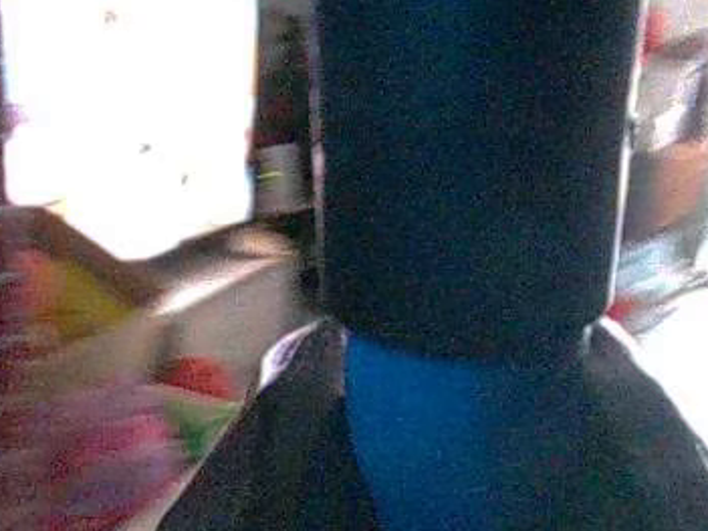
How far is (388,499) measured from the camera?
0.216 feet

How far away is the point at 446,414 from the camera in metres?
0.061

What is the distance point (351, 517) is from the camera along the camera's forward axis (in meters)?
0.065

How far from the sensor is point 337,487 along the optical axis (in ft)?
0.216

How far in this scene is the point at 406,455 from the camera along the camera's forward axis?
0.063 meters

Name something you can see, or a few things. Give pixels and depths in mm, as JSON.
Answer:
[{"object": "blue broom handle", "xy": [452, 461], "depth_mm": 62}]

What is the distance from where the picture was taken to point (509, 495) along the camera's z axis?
0.206 feet
